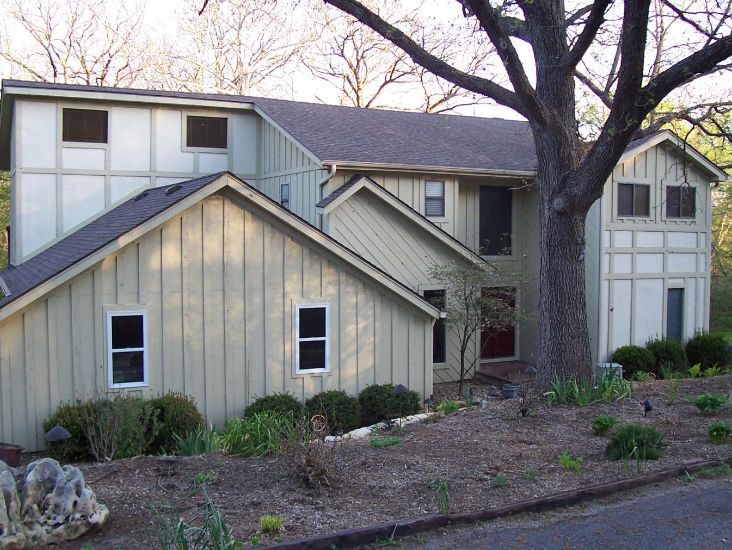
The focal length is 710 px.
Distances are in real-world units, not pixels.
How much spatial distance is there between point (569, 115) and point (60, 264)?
9.18 m

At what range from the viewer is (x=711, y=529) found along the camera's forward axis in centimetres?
616

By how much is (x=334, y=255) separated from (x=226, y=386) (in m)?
3.11

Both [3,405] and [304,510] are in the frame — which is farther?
[3,405]

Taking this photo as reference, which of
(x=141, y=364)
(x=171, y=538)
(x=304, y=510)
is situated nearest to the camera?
(x=171, y=538)

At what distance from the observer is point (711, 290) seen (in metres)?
22.8

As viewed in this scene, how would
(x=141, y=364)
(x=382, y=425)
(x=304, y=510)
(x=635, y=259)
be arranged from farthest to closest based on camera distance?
1. (x=635, y=259)
2. (x=141, y=364)
3. (x=382, y=425)
4. (x=304, y=510)

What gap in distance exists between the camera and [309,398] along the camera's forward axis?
43.4 feet

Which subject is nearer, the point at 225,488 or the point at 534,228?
the point at 225,488

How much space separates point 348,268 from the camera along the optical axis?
13606 millimetres

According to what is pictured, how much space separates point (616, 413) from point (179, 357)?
7.07m

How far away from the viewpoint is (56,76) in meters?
32.1

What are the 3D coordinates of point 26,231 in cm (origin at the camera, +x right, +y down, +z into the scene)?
(-823, -106, 1718)

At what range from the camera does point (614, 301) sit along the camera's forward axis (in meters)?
18.1

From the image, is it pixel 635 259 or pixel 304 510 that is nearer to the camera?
pixel 304 510

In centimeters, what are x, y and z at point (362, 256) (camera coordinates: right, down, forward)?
(-8, -42, 1623)

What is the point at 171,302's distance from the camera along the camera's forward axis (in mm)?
12192

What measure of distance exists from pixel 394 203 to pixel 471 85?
5250mm

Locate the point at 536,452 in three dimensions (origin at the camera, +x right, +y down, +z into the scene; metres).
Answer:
(1.96, 2.05, 8.25)

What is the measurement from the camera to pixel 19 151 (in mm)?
16947

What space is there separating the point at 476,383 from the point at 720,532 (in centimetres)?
1152

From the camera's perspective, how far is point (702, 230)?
1994 cm

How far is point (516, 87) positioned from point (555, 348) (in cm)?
404
